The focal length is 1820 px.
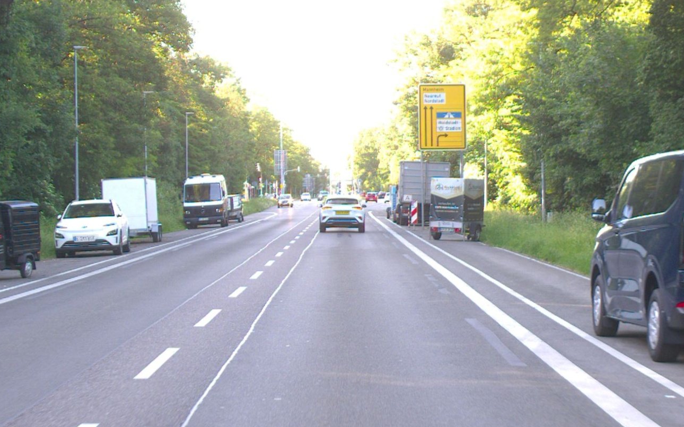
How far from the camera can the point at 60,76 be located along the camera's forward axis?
7798 cm

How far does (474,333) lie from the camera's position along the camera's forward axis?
796 inches

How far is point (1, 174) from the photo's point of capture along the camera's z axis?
6386 cm

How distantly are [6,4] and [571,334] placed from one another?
46.3m

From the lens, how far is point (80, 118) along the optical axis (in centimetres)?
7845

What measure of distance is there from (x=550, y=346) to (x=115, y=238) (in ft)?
105

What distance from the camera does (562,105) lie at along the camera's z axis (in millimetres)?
74215

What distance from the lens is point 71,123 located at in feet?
258

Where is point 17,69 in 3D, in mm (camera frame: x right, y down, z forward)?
(-11350, -5016, 63623)

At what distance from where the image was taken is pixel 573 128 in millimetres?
74289

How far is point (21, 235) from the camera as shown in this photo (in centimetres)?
3627

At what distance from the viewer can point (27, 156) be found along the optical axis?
64369 millimetres

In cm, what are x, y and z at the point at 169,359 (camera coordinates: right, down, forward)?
(-159, 135, 1684)

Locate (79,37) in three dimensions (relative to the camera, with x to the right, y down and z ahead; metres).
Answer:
(-11.37, -7.56, 78.77)
